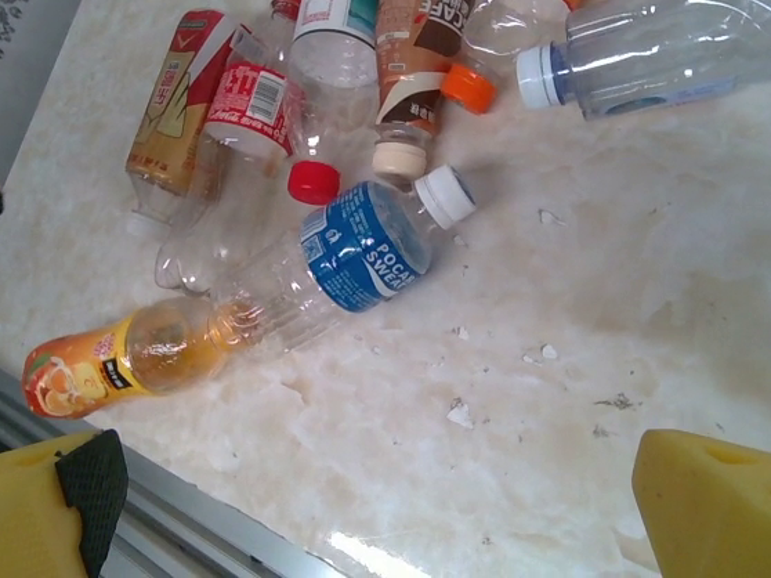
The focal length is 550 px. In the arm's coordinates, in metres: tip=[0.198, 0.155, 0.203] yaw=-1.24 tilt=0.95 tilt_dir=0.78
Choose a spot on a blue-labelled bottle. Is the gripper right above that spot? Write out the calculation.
Blue-labelled bottle: pixel (687, 39)
Spot straight below the gripper: (598, 460)
Error right in the picture: about 0.071 m
Error up in the picture: about 0.174 m
Picture right, in the arm's axes = (cos(yaw), sin(yaw)) = (cos(-1.24), sin(-1.24)) = (0.325, -0.946)
Picture up, in the arm's axes = (-sin(yaw), cos(yaw)) = (0.946, 0.325)
Move = error right * picture right + error up * picture up = 0.071 * (0.325, -0.946) + 0.174 * (0.946, 0.325) = (0.188, -0.011) m
New position = tip + move = (0.198, 0.155) + (0.188, -0.011) = (0.386, 0.144) m
Length of the move = sqrt(0.188^2 + (-0.011)^2) = 0.188 m
Lined up (within 0.02 m)? 0.188 >= 0.02, so no
